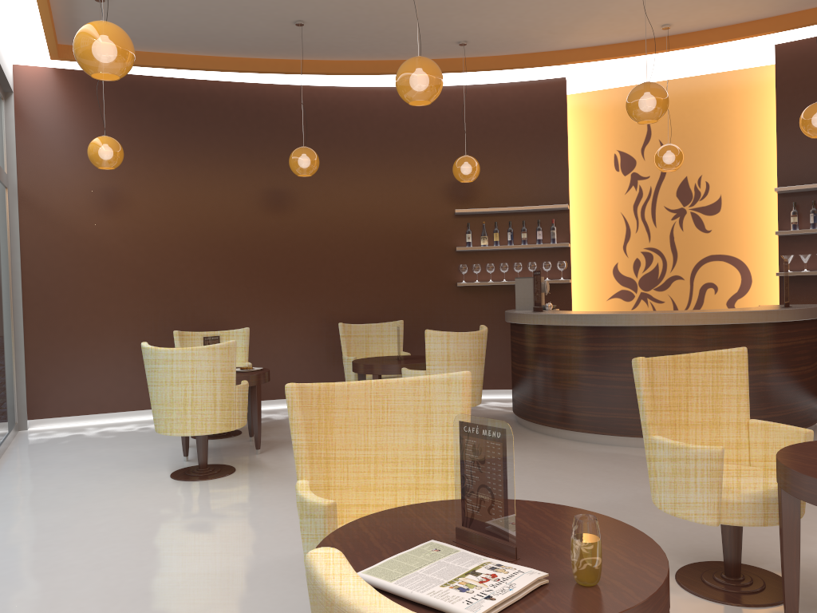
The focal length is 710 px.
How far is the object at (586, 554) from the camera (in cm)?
156.5
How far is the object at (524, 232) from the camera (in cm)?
839.5
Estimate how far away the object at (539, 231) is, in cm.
836.0
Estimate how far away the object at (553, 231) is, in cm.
832.2
